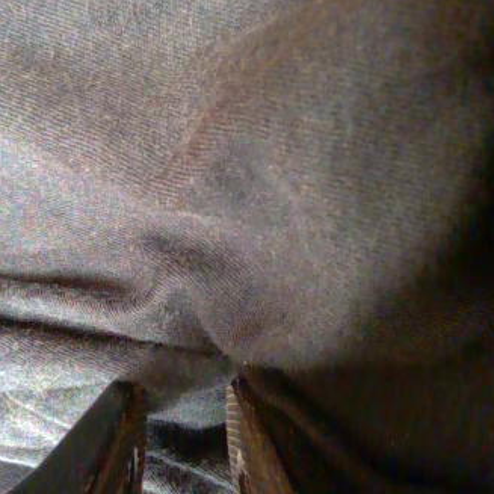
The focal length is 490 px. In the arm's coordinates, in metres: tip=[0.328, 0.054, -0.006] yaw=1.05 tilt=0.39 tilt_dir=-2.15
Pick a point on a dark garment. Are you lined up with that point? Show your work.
Dark garment: pixel (163, 175)
Spot straight below the gripper: (187, 399)
Offset right in the picture ~ -0.006 m
Offset up in the picture ~ 0.044 m
Picture right, in the arm's axes = (cos(yaw), sin(yaw)) = (cos(1.05), sin(1.05)) = (0.498, 0.867)
Picture up, in the arm's axes = (-sin(yaw), cos(yaw)) = (-0.867, 0.498)
Move = offset right * picture right + offset up * picture up = -0.006 * (0.498, 0.867) + 0.044 * (-0.867, 0.498) = (-0.041, 0.017) m
Target = tip + move = (0.328, 0.054) + (-0.041, 0.017) = (0.287, 0.071) m
Distance to move = sqrt((-0.041)**2 + 0.017**2) = 0.044 m
Lined up (within 0.02 m)? 0.044 >= 0.02, so no
